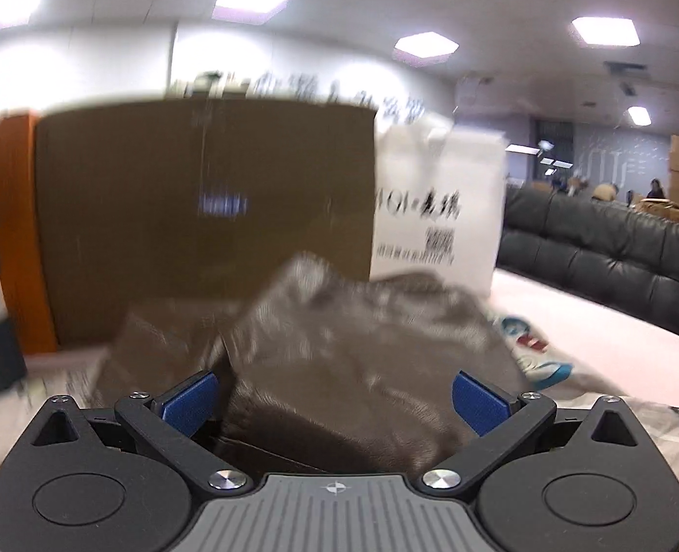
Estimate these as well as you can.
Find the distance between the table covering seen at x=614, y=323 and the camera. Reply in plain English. Roughly 45.8 centimetres from the viewpoint.
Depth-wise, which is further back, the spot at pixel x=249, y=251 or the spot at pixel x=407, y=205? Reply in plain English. It's the spot at pixel x=407, y=205.
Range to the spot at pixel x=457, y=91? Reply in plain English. About 494.8 centimetres.
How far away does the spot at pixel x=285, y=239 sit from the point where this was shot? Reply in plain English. Approximately 41.5 centimetres.
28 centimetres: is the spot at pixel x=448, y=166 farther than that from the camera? yes
